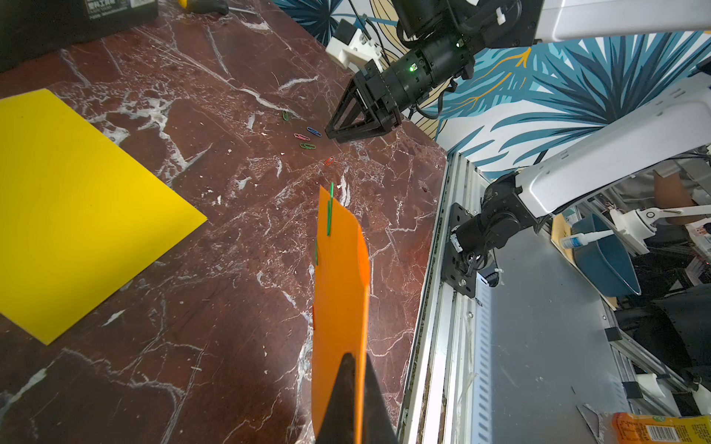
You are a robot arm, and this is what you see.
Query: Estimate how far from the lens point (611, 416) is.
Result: Estimated at 46.7 cm.
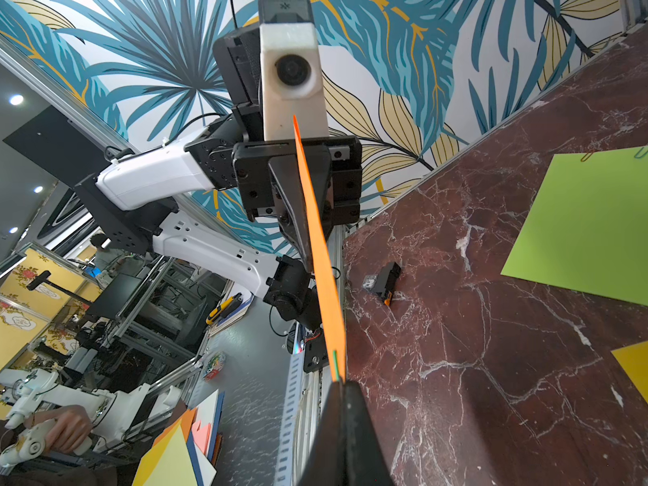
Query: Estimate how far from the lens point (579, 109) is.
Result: Estimated at 42.5 cm.
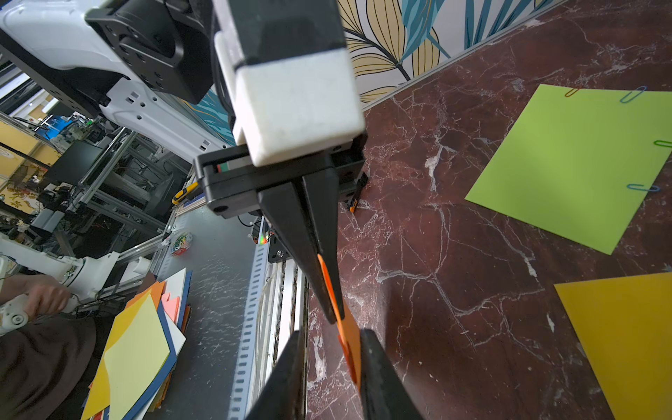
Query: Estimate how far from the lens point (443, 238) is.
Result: Estimated at 33.1 cm.
